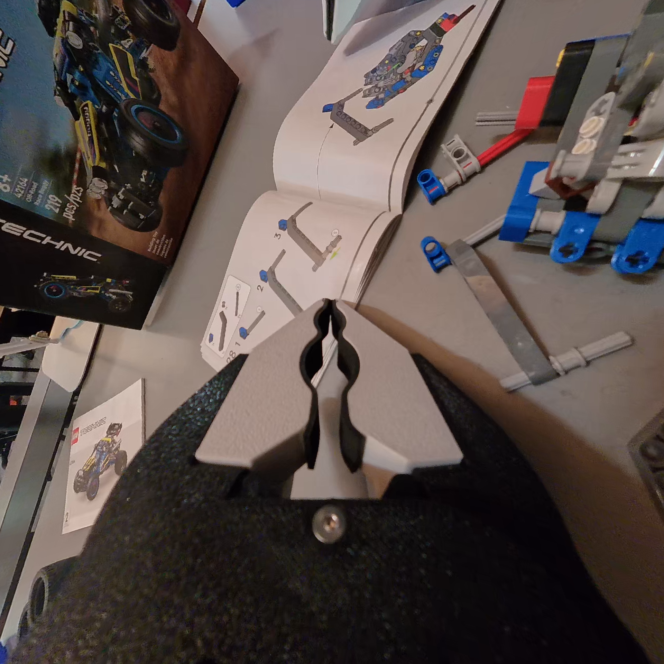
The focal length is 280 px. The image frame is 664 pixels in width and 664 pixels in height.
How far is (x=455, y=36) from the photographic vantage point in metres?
0.15

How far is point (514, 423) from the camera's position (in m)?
0.10

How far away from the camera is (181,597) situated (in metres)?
0.04

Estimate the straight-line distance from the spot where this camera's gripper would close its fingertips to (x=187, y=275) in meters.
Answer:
0.16

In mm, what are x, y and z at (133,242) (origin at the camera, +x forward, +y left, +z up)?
(235, 168, 76)

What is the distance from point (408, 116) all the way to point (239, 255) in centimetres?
13.2

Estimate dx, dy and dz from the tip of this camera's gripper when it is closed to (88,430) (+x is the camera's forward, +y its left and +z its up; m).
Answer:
(0.124, 0.243, -0.112)

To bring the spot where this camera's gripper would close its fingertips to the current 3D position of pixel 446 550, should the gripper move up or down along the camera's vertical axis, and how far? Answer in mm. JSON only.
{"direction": "down", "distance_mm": 51}

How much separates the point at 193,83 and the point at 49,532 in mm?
452

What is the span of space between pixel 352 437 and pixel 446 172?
135 mm

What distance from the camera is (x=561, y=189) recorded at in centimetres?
9.1

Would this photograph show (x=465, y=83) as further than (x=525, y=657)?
Yes

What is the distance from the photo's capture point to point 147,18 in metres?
0.20

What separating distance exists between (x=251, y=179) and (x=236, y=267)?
0.272 feet

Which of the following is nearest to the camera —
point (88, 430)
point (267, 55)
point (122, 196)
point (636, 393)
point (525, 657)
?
point (525, 657)

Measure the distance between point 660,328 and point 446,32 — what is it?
178 mm

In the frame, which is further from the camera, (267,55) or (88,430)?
(88,430)

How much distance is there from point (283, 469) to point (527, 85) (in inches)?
6.05

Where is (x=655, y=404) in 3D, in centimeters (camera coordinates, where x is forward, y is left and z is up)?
(8.6, -9.9, -2.2)

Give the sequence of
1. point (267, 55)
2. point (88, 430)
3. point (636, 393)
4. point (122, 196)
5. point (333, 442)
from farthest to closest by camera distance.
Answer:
point (88, 430) > point (267, 55) > point (122, 196) > point (333, 442) > point (636, 393)

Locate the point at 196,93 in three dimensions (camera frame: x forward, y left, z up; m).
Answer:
(0.240, 0.116, 0.206)

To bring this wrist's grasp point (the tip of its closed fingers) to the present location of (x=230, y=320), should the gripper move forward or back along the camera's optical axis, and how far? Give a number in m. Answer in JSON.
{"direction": "forward", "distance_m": 0.046}

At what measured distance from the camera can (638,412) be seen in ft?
0.29

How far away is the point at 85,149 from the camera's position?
0.20 m

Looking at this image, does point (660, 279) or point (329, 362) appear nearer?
point (660, 279)

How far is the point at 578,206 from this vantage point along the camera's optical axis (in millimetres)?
93

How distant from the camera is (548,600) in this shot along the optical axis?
4.2 centimetres
